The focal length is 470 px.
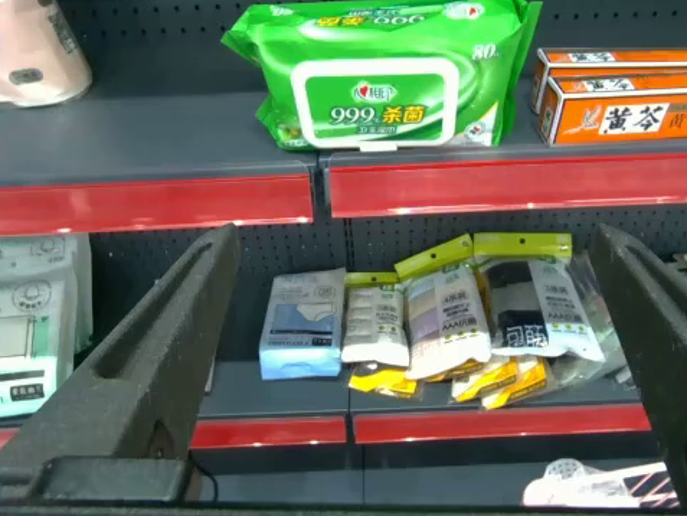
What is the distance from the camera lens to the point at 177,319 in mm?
94

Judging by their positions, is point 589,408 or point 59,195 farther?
point 589,408

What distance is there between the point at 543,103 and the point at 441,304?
404mm

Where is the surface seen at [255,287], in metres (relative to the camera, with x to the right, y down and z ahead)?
(-0.155, 0.052, 0.852)

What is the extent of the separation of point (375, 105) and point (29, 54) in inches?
14.01

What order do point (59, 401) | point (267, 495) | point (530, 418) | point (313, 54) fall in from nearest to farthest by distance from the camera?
point (59, 401)
point (313, 54)
point (530, 418)
point (267, 495)

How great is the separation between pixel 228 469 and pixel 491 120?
919 mm

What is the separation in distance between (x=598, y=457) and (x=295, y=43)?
99.5cm

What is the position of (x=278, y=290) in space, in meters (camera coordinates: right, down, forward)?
(-0.108, 0.053, 0.796)

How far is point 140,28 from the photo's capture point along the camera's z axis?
24.37 inches

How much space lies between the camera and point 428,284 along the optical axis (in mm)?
766

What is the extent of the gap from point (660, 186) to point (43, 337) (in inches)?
32.37

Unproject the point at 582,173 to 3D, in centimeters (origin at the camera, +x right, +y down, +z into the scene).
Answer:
(19.1, -6.8, 37.2)

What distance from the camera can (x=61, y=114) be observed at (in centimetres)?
49.3

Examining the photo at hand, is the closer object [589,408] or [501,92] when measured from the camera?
[501,92]

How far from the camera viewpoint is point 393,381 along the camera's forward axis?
0.701m

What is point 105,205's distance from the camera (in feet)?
1.342

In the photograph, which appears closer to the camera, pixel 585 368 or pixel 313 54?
pixel 313 54

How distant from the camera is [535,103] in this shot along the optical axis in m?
0.400

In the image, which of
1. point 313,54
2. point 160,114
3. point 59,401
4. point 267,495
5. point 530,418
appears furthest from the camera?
point 267,495

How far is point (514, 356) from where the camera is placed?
2.078 feet

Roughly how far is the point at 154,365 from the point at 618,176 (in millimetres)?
392

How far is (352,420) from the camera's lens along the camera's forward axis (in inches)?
27.27
